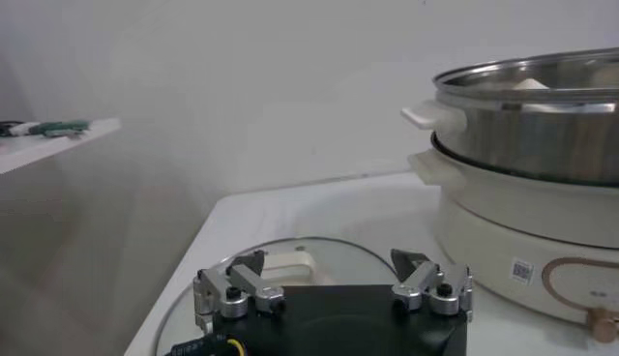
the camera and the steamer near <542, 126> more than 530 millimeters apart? no
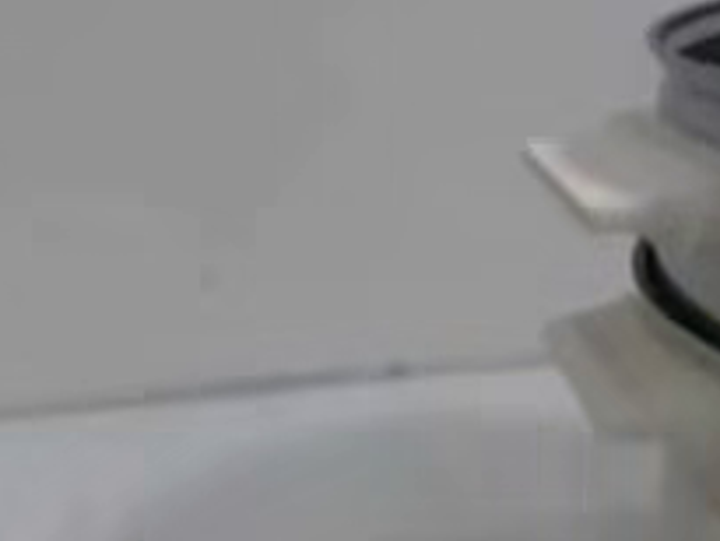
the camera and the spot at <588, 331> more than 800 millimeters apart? no
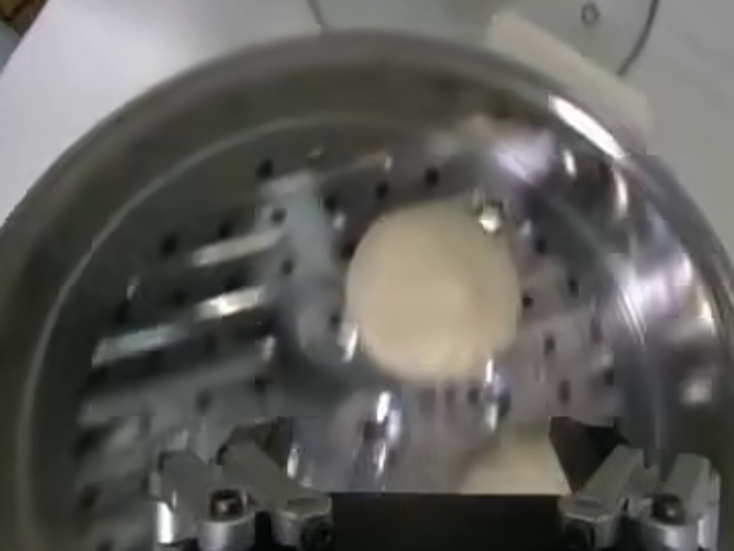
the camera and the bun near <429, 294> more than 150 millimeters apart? yes
